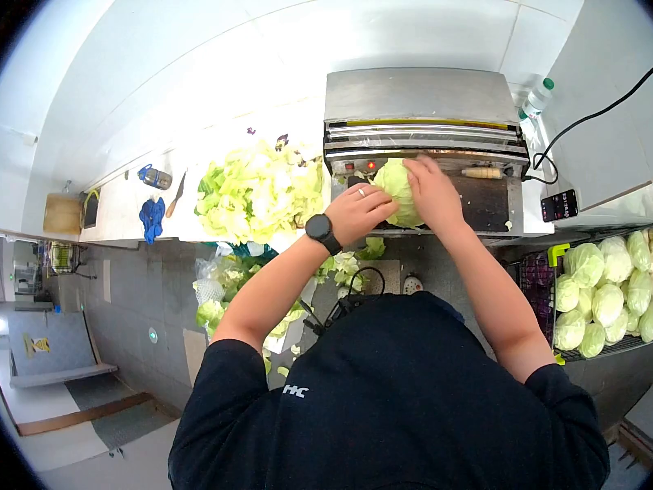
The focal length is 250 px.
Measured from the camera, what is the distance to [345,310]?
0.475 metres

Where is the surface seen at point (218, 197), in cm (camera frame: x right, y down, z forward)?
(-34.6, -15.1, 73.3)

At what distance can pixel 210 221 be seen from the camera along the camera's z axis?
2.413ft

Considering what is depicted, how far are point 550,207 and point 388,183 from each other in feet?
1.755

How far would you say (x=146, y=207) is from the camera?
3.242ft

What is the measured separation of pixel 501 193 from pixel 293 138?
623 mm

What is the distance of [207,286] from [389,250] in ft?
3.395

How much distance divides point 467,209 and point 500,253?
107.6 cm

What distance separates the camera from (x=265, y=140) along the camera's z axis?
0.769 metres

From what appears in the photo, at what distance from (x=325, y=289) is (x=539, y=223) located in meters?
1.240

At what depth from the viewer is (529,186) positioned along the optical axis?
0.547 meters

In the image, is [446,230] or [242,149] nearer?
[446,230]

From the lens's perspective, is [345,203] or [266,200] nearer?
[345,203]

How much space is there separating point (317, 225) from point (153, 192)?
1.085m

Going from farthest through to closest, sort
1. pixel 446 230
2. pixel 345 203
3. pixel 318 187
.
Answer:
1. pixel 318 187
2. pixel 345 203
3. pixel 446 230

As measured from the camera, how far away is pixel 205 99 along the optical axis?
36.28 inches

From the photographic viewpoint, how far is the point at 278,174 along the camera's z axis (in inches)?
27.79

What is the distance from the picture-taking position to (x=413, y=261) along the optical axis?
4.531ft

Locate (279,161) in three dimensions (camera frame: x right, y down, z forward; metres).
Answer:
(-0.141, -0.246, 0.698)

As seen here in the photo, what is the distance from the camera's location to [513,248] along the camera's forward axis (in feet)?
4.154

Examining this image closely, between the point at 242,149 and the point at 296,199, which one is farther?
the point at 242,149

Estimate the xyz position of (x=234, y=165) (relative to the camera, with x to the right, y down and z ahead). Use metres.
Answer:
(-0.297, -0.255, 0.739)

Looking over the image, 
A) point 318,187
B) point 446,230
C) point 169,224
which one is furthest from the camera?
point 169,224
